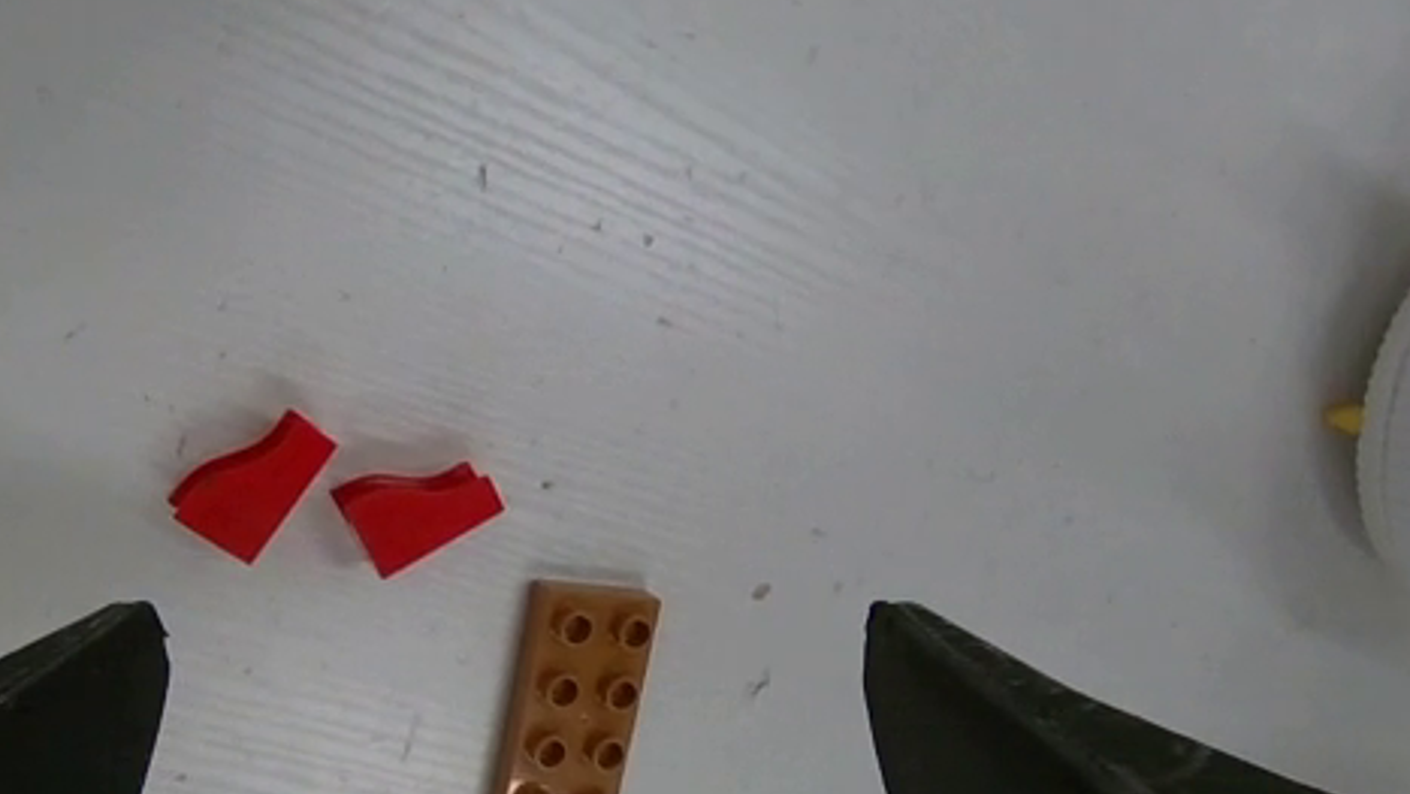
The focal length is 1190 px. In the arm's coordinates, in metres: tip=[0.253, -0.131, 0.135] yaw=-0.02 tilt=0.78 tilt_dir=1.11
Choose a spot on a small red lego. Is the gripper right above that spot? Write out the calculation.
Small red lego: at (237, 496)
Spot straight below the gripper: (321, 482)
Error right in the image ≈ -0.018 m
Error up in the image ≈ -0.001 m
Image right, in the arm's axes = (cos(yaw), sin(yaw)) = (cos(-0.02), sin(-0.02)) = (1.000, -0.020)
Image up, in the arm's axes = (-sin(yaw), cos(yaw)) = (0.020, 1.000)
Move = error right * image right + error up * image up = -0.018 * (1.000, -0.020) + (-0.001) * (0.020, 1.000) = (-0.018, -0.001) m
Goal = tip + move = (0.253, -0.131) + (-0.018, -0.001) = (0.235, -0.132) m
Distance to move = sqrt((-0.018)^2 + (-0.001)^2) = 0.018 m
Lined up (within 0.02 m)? 0.018 < 0.02, so yes
